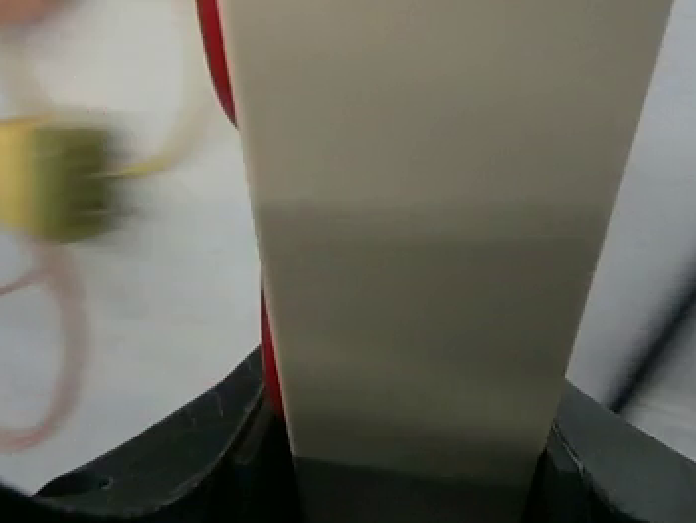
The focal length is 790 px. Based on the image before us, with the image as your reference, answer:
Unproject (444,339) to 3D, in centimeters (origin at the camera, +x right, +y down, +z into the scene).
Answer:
(0.9, 0.7, 7.4)

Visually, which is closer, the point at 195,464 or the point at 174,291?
the point at 195,464

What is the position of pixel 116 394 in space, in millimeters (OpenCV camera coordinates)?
(-90, 52, 315)

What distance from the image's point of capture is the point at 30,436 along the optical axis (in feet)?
1.130

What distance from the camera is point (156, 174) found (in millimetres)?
290

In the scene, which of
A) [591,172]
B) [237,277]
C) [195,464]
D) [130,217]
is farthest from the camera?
[130,217]

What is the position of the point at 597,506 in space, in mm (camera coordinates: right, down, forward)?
(21, 20, 64)

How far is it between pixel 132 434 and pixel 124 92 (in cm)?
13.1

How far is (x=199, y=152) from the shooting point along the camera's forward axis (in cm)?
27.9

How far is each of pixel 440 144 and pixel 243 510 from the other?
4.7 centimetres

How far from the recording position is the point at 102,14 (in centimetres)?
29.5

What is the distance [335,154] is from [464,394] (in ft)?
0.105

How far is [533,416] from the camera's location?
82 millimetres

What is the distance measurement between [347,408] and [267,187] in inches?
1.17

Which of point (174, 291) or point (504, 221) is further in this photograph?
point (174, 291)

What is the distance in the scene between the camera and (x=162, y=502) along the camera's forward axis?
0.067m

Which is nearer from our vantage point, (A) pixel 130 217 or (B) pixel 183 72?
(B) pixel 183 72

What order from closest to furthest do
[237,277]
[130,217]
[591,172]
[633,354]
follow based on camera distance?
[591,172] → [633,354] → [237,277] → [130,217]

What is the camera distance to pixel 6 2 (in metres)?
0.291

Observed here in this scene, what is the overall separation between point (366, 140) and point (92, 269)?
0.273 m

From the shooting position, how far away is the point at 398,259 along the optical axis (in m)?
0.068

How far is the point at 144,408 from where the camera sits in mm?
309
